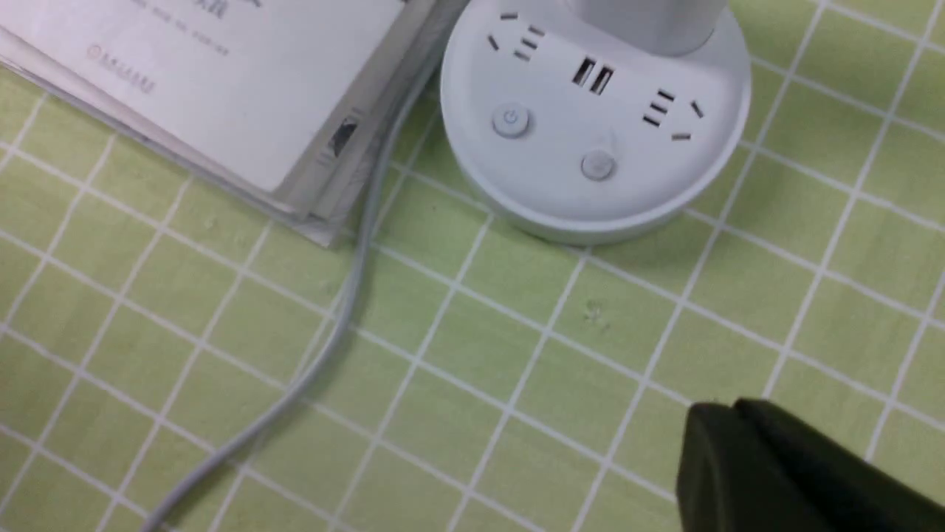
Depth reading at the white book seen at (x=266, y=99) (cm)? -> 29.2 cm.
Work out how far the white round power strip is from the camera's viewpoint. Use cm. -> 28.7 cm.
